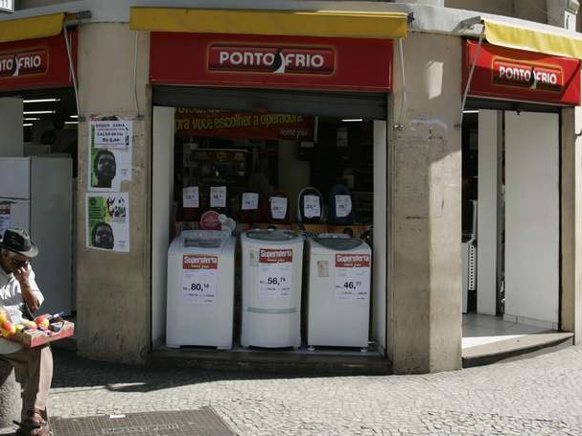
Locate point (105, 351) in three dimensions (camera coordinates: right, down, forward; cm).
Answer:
(-190, 137, 785)

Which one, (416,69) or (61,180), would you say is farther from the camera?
(61,180)

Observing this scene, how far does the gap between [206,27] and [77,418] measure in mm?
3800

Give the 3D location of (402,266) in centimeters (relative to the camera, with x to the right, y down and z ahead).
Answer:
(113, 50, 787)

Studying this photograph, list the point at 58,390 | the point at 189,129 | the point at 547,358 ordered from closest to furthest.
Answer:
the point at 58,390, the point at 547,358, the point at 189,129

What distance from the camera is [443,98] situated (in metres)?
7.97

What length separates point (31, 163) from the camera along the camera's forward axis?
8.94 metres

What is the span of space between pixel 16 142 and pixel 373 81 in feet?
15.8

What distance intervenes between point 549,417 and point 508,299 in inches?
147

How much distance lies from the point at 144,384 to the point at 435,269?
123 inches

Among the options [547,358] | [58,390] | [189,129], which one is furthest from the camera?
[189,129]

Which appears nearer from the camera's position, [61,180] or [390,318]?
[390,318]

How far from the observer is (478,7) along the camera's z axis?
9.61 m

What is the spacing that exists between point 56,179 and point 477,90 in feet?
16.5

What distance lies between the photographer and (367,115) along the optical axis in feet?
26.3

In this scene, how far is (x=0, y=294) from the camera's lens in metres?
5.48

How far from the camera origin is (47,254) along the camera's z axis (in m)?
9.17

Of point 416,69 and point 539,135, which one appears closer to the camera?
point 416,69

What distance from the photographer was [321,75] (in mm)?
7716

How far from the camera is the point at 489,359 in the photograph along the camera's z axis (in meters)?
8.33

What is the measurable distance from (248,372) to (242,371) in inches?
2.7

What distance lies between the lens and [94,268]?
7892 mm

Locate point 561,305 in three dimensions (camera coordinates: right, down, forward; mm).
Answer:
(3262, 1054, 9423)
